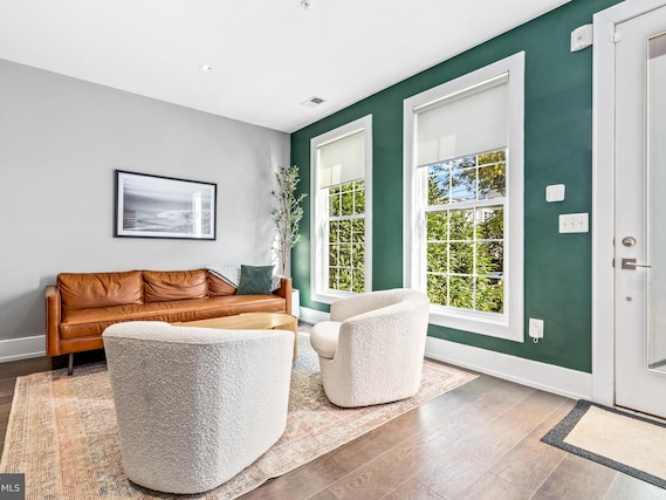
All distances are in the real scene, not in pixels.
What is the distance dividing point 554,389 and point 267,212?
380cm

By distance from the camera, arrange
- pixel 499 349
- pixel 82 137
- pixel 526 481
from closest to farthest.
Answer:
pixel 526 481
pixel 499 349
pixel 82 137

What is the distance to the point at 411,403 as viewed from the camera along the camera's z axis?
2348 mm

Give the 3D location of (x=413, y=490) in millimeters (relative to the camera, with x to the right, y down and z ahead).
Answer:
(347, 1042, 1510)

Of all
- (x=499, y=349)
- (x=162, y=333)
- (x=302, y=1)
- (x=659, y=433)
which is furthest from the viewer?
(x=499, y=349)

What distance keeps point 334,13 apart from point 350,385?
2.64 m

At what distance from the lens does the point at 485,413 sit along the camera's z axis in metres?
2.23

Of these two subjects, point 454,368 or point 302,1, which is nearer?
point 302,1

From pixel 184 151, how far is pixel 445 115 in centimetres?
302

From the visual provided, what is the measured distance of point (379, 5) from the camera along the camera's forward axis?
2.49 meters

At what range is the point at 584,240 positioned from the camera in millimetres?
2465

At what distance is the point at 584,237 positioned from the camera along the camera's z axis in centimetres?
247

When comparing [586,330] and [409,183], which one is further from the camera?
[409,183]

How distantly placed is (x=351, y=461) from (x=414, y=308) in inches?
40.3

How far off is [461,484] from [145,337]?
59.2 inches

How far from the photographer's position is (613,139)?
2.35 meters

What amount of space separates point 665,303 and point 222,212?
426 cm

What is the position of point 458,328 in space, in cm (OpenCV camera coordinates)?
(112, 70, 314)

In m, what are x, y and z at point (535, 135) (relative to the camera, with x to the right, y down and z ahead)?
(1.53, -0.87, 2.69)

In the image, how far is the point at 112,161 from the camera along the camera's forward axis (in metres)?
3.68

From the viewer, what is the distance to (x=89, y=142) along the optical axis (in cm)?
353

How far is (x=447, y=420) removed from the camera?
6.97 feet

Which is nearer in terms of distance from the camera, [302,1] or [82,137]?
[302,1]
